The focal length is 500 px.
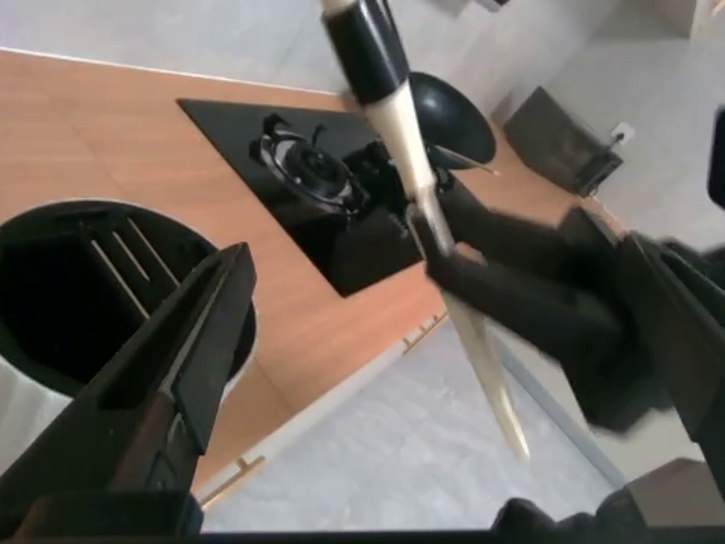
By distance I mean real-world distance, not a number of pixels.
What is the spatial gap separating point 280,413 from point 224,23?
2.215 ft

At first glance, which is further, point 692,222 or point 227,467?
point 692,222

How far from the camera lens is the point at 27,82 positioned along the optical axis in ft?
2.02

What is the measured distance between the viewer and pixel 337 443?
60.09 inches

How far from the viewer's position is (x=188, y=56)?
0.86 metres

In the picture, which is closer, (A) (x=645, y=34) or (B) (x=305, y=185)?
(B) (x=305, y=185)

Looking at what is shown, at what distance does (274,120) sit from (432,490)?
1364 mm

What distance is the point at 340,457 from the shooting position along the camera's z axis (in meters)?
1.51

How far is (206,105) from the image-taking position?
82.4 cm

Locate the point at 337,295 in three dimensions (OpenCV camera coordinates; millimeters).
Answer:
(-33, 34, 704)

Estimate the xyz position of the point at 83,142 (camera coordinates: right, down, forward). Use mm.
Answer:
(-328, -153, 603)

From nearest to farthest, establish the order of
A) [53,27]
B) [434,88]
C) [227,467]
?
[227,467], [53,27], [434,88]

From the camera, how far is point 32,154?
1.787ft

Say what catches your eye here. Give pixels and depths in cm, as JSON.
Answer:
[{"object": "black gas hob", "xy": [304, 166], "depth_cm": 85.1}]

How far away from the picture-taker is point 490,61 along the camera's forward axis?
1596 millimetres

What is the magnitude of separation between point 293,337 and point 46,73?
0.46 m

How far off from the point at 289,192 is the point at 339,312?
235 mm

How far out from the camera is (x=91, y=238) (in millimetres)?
273
